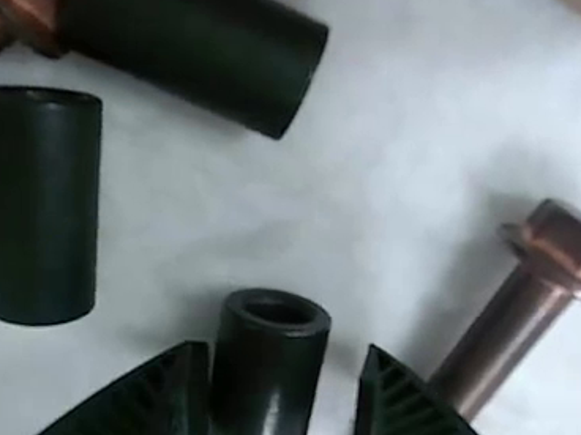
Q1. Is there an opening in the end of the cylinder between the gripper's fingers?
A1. Yes, there is a round opening in its end.

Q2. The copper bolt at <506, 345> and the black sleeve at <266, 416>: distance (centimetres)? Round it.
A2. 4 cm

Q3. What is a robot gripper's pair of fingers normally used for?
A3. They are normally used for grasping and holding objects.

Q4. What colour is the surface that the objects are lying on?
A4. The surface is a pale greyish white.

